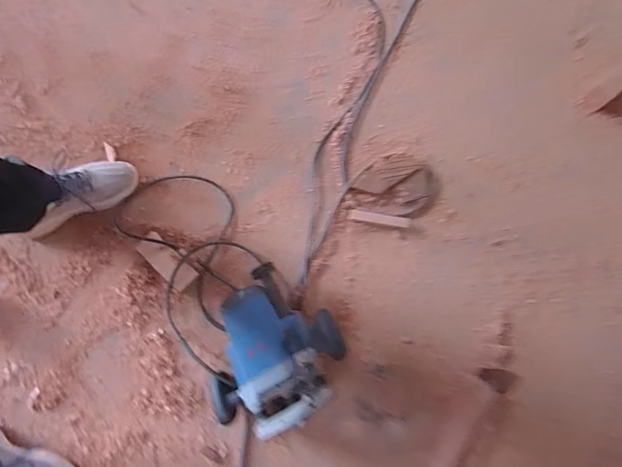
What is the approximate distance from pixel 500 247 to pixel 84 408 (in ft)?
3.12

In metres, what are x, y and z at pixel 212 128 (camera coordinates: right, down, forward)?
(-0.251, -0.265, 0.916)

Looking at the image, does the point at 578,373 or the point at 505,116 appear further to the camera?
the point at 505,116

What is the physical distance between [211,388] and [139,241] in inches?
13.85

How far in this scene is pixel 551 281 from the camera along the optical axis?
2.645 ft

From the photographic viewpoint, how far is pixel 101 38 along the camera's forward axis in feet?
3.23

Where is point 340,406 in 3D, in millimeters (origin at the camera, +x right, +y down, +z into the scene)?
(61, 351, 734)

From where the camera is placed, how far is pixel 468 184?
2.982ft

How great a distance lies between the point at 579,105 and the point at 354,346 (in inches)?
34.71

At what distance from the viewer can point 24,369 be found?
72.5cm

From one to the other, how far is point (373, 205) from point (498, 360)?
42.6cm

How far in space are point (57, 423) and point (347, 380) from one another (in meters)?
0.57

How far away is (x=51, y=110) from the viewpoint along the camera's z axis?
0.90m

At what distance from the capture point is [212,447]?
2.314ft

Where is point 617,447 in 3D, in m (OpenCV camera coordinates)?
(0.599, 0.417, 0.705)

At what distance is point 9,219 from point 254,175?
1.560 ft

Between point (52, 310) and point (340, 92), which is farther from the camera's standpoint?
point (340, 92)

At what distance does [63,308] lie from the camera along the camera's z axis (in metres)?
0.77

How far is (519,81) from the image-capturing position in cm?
97.0

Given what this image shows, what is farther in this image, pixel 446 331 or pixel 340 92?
pixel 340 92

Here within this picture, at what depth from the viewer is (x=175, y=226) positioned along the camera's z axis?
0.84 m
